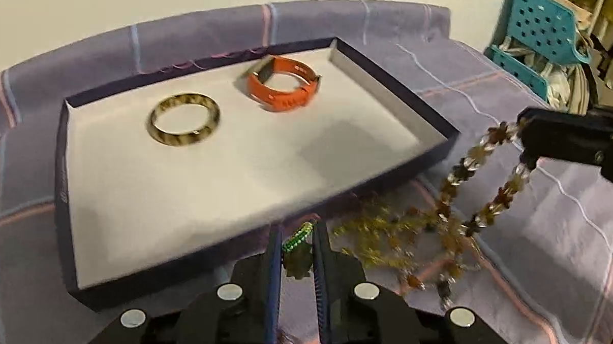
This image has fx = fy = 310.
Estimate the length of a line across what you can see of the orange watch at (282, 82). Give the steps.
Physical size ≈ 6.3 cm
Edge pixels: (256, 64), (309, 101)
Size in pixels = √((309 - 256)² + (101 - 64)²) = 65 px
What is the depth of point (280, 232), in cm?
11.7
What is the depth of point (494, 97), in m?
0.364
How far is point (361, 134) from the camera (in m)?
0.274
